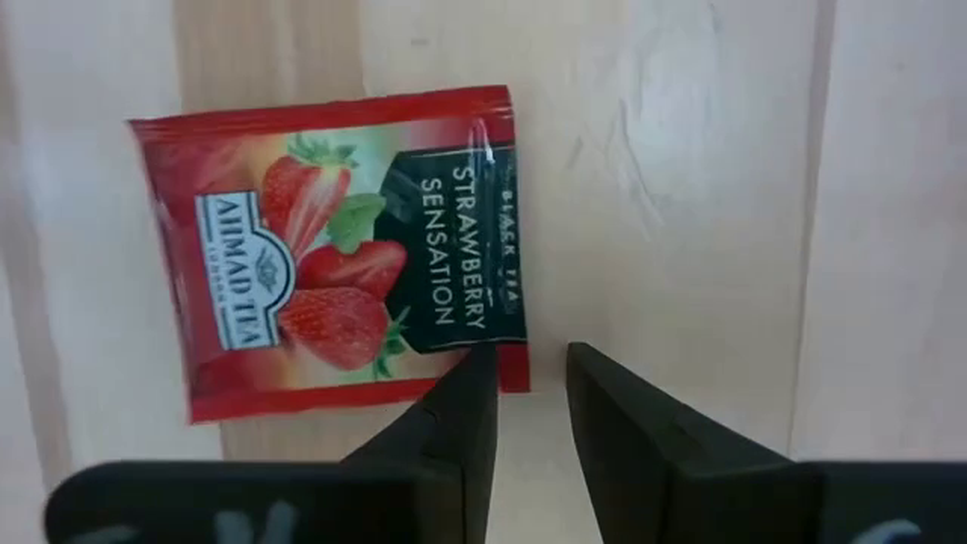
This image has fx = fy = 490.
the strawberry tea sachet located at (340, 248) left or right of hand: Left
